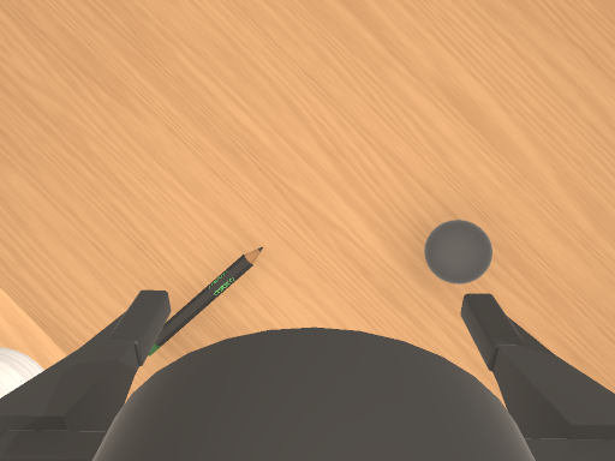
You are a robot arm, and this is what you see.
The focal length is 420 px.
When you look at this photo, can you tell me which of the two, the ball at <458, 251> or point <0, 202>, is positioned farther away from the camera that took it?
Point <0, 202>
Tell me the distance between the camera and the pencil at <206, 298>.
Approximately 0.272 meters
depth from camera for point <53, 96>
Approximately 0.285 meters
In this picture, how far from the camera is point <470, 6>?
Approximately 0.283 meters
Camera-to-point <234, 52> range?
Approximately 0.284 meters
Check whether the distance from the camera to point <4, 243> exceeds 0.13 meters. True or false?
True
Quick one: depth of point <225, 177>?
Approximately 0.283 meters
So is point <207, 226> further from the camera than 0.14 meters, would you say? True or false?
True
